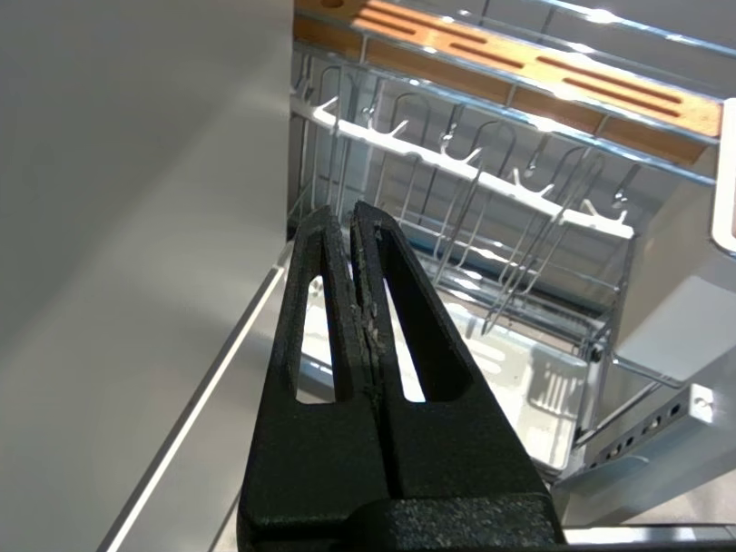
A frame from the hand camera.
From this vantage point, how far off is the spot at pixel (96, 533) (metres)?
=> 0.328 m
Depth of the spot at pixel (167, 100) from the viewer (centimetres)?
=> 22.1 cm
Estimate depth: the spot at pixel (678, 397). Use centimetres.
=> 55.0 cm
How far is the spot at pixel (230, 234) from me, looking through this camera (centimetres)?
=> 35.4 cm
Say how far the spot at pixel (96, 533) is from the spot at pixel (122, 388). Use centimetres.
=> 10.9 cm
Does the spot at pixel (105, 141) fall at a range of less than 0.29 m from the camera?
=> Yes
